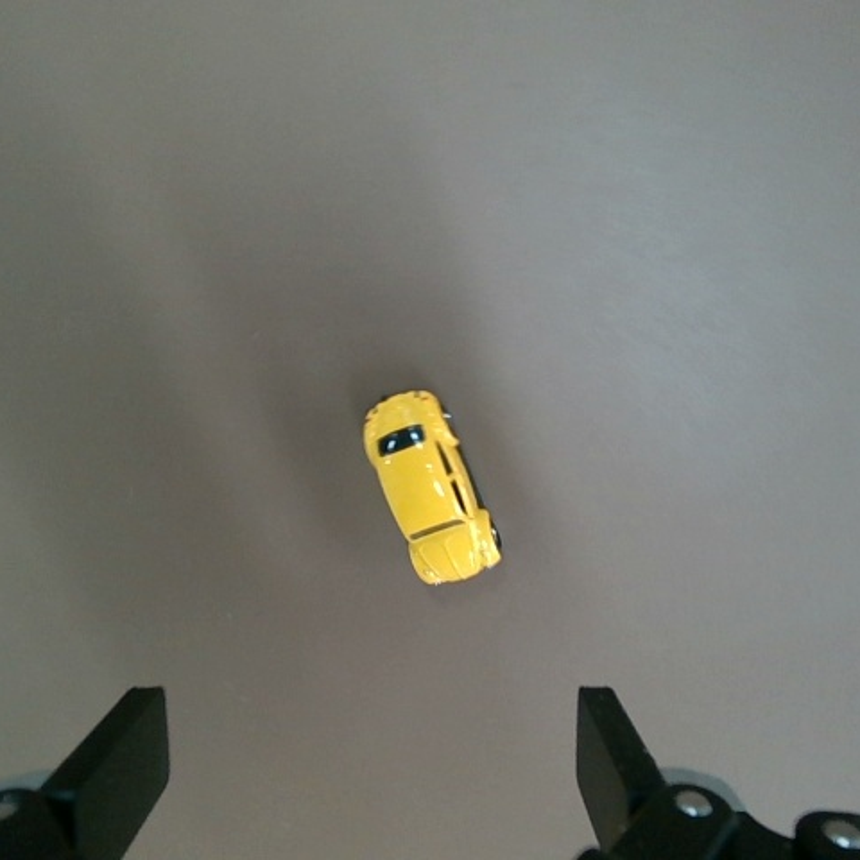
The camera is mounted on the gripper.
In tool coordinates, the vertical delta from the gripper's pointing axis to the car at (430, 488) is 2.1 cm up.
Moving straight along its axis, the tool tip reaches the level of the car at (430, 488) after 18.6 cm.
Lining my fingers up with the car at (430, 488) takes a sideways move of 1.7 cm to the right.
